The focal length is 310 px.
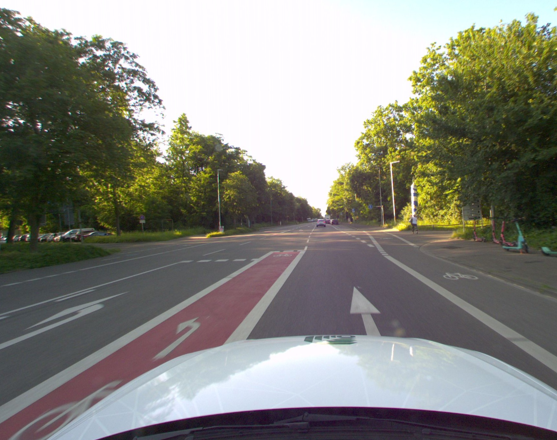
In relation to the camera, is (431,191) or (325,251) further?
(431,191)

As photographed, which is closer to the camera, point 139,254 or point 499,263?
point 499,263

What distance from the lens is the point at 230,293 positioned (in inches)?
266

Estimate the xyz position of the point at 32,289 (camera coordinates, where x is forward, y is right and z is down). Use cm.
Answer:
(895, -605, 172)

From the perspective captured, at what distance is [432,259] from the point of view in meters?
10.2

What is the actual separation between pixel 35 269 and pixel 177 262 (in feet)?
19.3

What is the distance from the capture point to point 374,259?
1073 cm

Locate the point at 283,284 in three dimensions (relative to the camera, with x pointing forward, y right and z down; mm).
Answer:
(7360, 172, 1467)

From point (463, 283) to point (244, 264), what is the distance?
23.1 feet

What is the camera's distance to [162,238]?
128 ft

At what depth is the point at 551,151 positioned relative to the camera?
9.42 metres

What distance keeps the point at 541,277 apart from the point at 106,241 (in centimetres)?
4533

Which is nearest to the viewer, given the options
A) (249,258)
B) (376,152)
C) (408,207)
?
(249,258)

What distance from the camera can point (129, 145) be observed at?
1614cm

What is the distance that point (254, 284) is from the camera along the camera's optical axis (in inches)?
297

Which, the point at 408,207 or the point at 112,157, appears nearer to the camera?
the point at 112,157

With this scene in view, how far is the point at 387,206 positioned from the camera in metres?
47.2

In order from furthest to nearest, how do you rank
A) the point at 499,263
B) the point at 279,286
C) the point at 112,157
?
the point at 112,157 → the point at 499,263 → the point at 279,286

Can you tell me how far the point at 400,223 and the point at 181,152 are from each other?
46.3 metres

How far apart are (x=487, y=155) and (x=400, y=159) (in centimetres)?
3084

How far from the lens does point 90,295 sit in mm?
7544

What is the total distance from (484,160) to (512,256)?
5435 mm

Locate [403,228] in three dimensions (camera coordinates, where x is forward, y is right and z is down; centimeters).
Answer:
(3150, 1327, 93)
